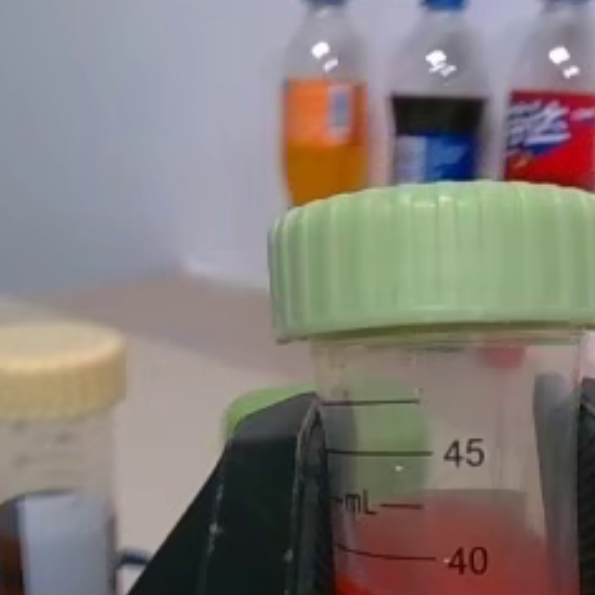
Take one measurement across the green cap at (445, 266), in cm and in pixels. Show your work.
Real span ≈ 1.1 cm
Edge pixels: (443, 185), (447, 326)
Span in pixels = √((447 - 443)² + (326 - 185)²) = 141 px
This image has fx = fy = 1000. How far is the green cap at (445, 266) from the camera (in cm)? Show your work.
Depth = focal length × real span / span in pixels = 1000 × 1.1 / 141 = 7.8 cm
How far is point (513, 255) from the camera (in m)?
0.080
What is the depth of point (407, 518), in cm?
9.0
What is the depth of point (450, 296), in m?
0.080
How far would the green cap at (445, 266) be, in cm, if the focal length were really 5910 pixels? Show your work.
Depth = focal length × real span / span in pixels = 5910 × 1.1 / 141 = 46.1 cm
